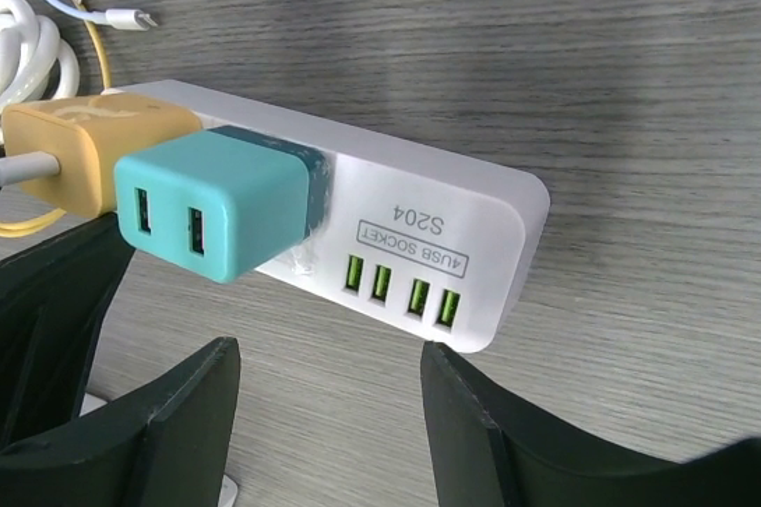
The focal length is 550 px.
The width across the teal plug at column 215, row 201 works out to 6 cm.
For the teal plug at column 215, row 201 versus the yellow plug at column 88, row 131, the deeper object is the yellow plug.
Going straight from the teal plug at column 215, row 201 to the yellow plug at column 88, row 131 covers 5 cm.
